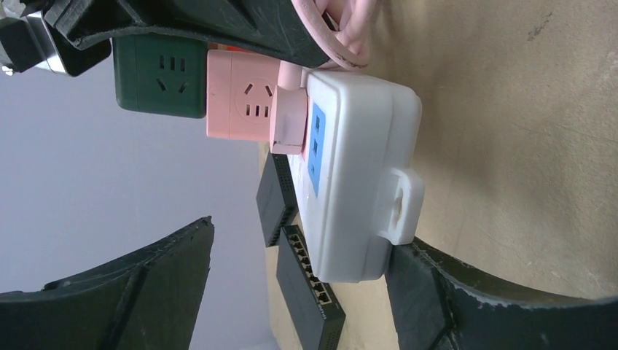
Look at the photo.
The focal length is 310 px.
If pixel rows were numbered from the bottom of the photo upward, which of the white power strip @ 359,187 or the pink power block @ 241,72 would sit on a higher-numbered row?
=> the pink power block
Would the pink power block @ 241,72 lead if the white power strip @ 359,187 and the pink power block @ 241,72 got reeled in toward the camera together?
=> no
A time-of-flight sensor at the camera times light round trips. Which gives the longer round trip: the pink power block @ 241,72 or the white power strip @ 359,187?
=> the pink power block
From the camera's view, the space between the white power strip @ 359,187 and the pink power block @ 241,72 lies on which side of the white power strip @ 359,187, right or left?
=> left
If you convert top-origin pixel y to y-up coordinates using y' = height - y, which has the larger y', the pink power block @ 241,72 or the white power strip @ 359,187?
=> the pink power block
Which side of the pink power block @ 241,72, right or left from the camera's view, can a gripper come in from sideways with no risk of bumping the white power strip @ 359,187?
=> left
